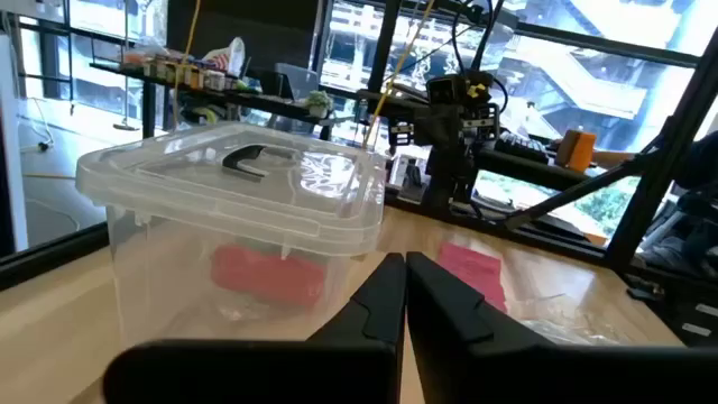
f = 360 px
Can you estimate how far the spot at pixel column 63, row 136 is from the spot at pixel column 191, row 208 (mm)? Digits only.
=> 3668
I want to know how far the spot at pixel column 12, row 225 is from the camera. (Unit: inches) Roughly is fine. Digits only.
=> 54
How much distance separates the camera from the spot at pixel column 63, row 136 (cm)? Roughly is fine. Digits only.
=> 296
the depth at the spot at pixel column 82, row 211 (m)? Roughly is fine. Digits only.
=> 2.00
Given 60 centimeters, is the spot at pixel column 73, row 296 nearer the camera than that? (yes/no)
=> Yes.
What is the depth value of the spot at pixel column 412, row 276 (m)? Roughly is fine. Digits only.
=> 0.09
